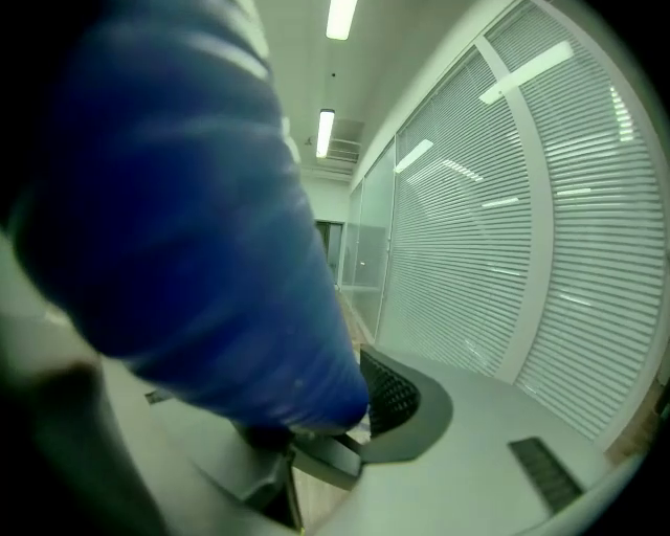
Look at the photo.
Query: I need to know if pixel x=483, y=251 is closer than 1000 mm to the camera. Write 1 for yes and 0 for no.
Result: 1
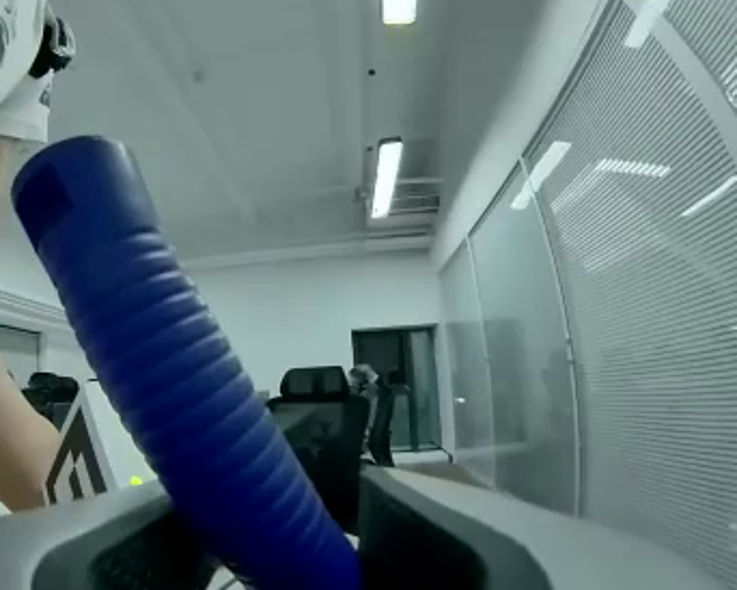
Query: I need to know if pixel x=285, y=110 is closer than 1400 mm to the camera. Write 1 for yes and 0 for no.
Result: 0
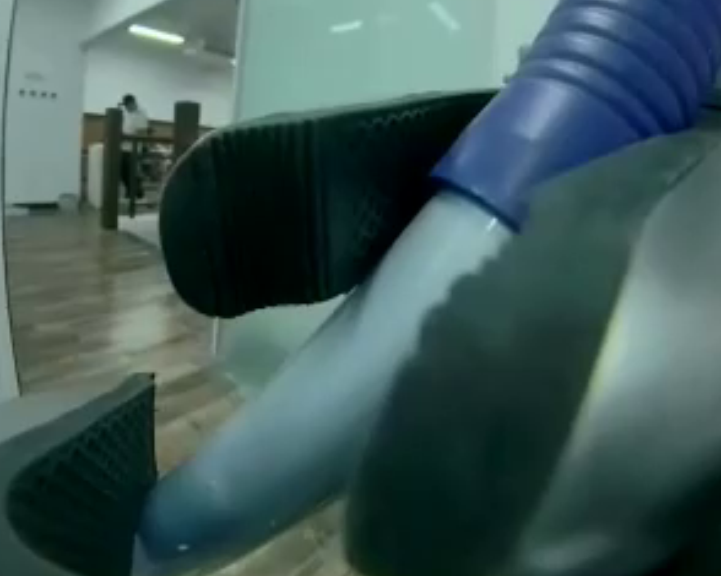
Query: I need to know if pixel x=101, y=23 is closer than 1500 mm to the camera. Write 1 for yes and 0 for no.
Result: 0
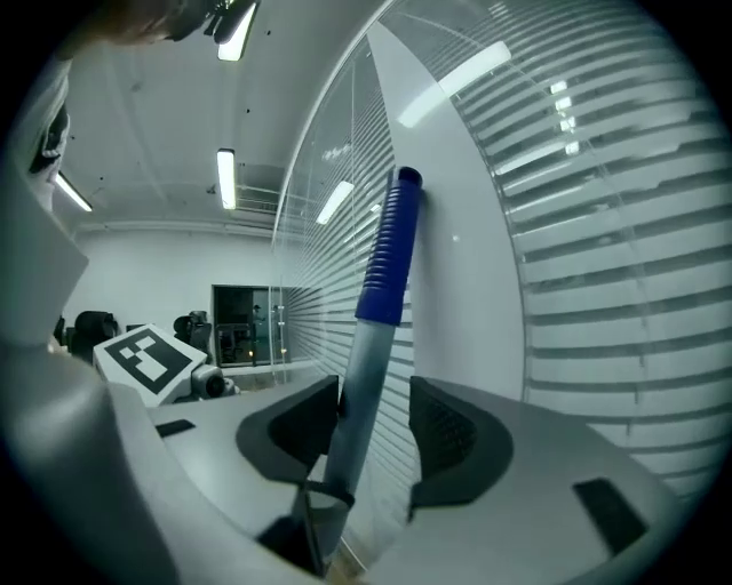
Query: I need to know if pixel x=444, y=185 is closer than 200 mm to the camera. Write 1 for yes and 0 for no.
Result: 1
